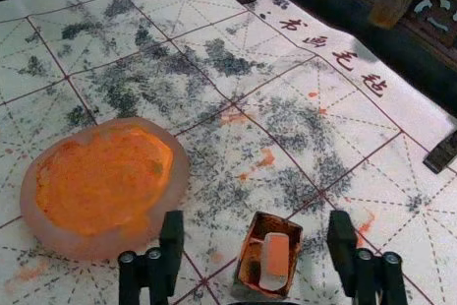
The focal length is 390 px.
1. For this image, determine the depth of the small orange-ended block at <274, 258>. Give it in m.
That's 0.160 meters.
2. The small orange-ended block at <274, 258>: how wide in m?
About 0.011 meters across.
